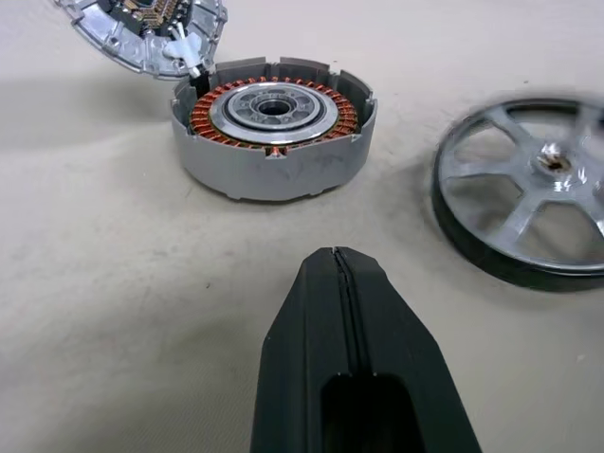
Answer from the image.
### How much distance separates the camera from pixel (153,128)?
Roughly 0.205 meters from the viewpoint.

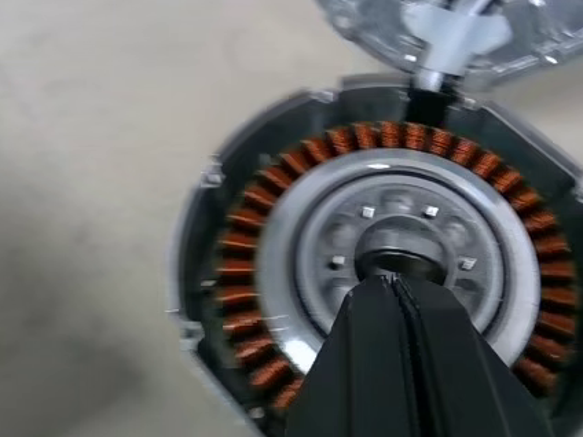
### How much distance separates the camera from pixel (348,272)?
Roughly 0.115 meters from the viewpoint.

